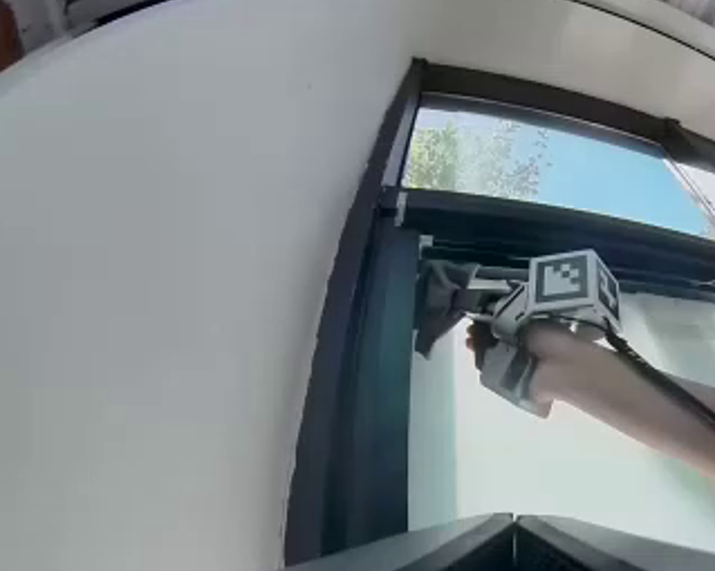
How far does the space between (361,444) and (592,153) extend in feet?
3.524

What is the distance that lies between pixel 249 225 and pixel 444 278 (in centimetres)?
21.9

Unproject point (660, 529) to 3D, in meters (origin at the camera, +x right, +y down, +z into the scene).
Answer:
(0.324, 0.285, 0.215)

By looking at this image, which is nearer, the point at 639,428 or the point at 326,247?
the point at 639,428

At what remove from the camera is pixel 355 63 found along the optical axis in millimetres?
501

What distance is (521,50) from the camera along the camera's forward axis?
37.16 inches

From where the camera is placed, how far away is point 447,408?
377 mm

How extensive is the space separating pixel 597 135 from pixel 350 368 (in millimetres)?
1189

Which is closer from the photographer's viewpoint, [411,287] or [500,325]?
[500,325]

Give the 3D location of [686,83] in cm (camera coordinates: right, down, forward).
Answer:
(105.8, -82.6, 76.9)

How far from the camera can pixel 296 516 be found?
0.798 feet

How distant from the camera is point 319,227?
41.3 cm

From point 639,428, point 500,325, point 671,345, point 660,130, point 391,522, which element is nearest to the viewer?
point 639,428

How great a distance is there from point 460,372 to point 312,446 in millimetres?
213

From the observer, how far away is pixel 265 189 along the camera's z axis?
0.974ft

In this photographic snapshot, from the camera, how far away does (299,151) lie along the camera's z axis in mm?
354

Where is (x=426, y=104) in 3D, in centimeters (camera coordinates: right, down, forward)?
(18.5, -59.4, 106.6)

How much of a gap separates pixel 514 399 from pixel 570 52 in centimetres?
120.1

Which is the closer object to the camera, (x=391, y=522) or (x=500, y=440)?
(x=391, y=522)

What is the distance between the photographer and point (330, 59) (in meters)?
0.408

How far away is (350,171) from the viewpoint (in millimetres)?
525

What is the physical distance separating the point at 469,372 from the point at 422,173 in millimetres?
530

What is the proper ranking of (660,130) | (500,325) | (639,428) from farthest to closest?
(660,130), (500,325), (639,428)
